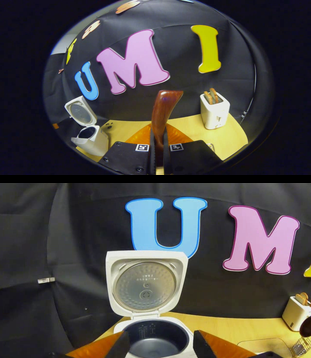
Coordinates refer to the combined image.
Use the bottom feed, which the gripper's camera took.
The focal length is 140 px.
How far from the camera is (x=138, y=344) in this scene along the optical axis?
0.42m

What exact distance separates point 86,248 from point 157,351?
626 millimetres

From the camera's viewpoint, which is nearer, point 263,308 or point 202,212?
point 202,212

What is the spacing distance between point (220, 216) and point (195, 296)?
0.41 meters

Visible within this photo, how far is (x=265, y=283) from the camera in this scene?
0.46m

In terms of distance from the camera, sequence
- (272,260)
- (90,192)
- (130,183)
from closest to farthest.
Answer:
(272,260)
(130,183)
(90,192)

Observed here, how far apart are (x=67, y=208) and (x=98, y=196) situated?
0.23 meters

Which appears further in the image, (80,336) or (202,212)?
(80,336)

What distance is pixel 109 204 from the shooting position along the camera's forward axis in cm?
54.5

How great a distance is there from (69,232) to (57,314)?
1.726 feet

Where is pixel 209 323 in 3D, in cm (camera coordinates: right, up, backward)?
(25.9, -28.9, -58.4)

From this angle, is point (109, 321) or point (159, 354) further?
point (109, 321)

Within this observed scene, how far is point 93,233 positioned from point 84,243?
3.47 inches

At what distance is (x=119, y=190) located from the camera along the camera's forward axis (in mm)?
510

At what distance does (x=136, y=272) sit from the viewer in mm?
388

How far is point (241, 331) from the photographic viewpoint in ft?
1.58

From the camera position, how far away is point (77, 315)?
0.71 m

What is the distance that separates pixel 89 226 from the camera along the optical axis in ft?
2.00

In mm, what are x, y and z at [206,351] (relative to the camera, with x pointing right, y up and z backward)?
(43, -80, -95)

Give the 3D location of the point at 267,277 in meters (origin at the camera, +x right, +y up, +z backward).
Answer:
(0.470, -0.031, -0.450)

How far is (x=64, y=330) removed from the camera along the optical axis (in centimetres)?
61.4

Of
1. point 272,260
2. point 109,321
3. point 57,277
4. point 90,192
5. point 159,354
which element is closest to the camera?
point 159,354

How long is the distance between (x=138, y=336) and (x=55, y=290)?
55.1 centimetres
